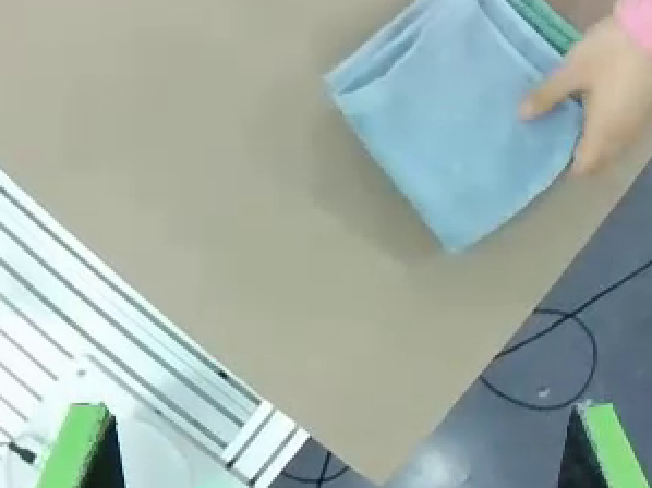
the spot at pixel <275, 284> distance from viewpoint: 26.2in
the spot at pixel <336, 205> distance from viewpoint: 26.1in
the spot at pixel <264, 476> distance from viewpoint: 31.9in
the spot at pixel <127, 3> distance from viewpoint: 25.8in
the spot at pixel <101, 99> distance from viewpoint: 25.9in
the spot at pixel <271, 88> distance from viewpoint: 25.9in
